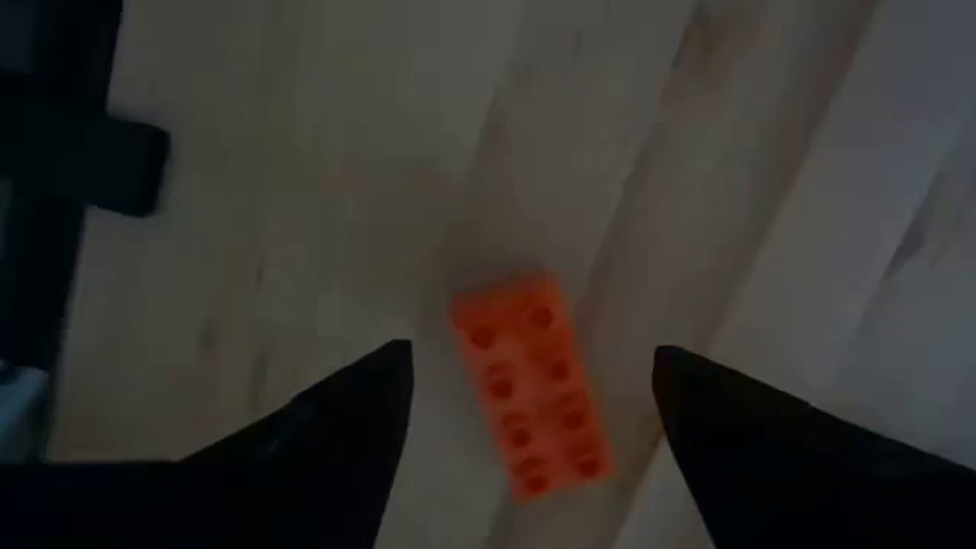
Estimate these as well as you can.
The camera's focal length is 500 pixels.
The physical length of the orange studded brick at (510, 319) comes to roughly 7 cm.
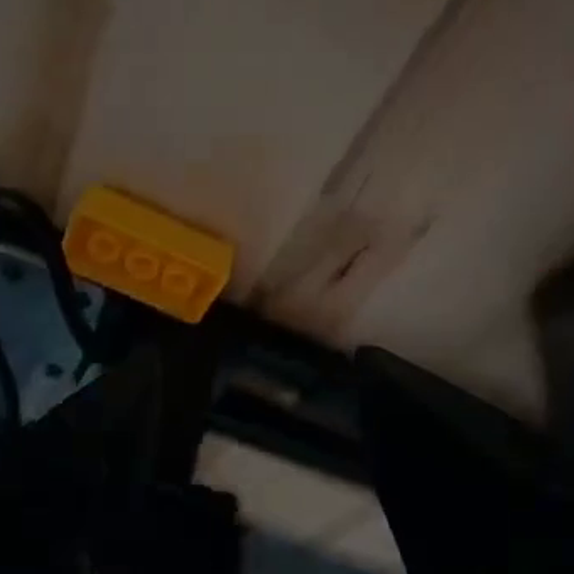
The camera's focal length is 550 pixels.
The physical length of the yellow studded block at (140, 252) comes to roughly 7 cm.
